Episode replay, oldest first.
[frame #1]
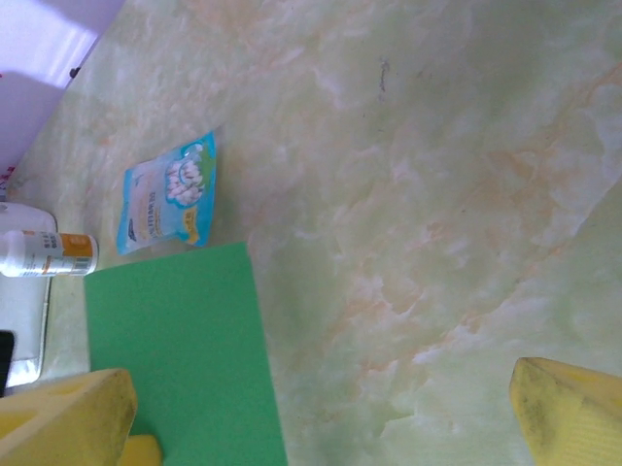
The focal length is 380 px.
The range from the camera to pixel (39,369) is 533 mm.
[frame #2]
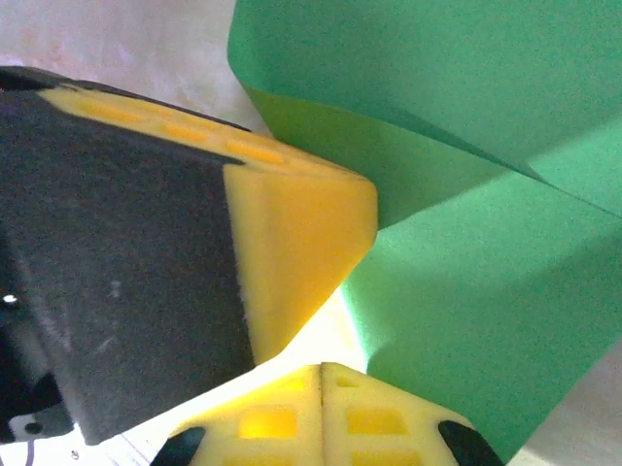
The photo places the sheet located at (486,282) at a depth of 78 mm.
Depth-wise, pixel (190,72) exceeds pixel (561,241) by 40 mm.
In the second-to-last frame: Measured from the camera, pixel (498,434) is 176 mm away.
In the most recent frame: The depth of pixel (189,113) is 91 mm.
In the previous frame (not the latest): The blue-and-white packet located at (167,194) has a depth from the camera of 324 mm.
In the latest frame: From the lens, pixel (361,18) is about 76 mm away.
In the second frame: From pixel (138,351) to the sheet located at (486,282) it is 67 mm.
